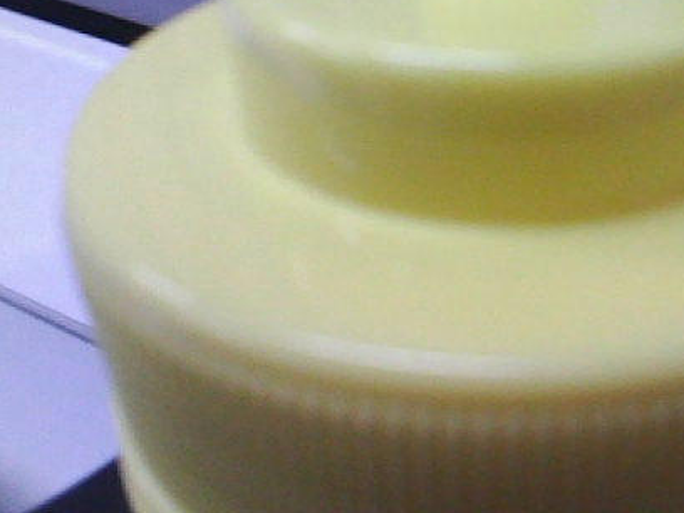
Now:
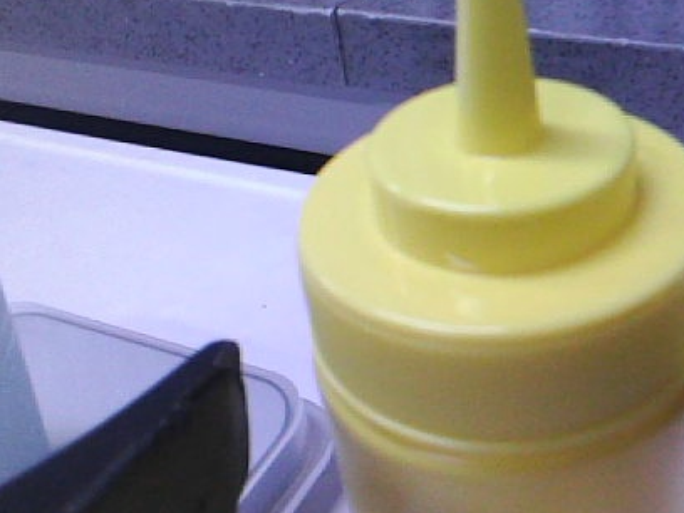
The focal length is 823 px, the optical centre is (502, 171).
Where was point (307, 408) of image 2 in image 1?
hidden
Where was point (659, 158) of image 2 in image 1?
moved
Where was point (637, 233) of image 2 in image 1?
moved
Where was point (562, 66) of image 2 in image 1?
hidden
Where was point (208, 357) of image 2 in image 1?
on the gripper
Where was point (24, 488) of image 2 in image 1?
on the gripper
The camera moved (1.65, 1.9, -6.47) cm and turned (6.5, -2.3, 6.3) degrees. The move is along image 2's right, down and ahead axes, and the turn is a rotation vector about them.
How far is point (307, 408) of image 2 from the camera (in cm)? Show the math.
Match in image 1: hidden, so can't triangulate
Depth: about 27.0 cm
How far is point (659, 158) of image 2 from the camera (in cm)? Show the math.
Match in image 1: it moved, so can't triangulate
Depth: about 12.6 cm
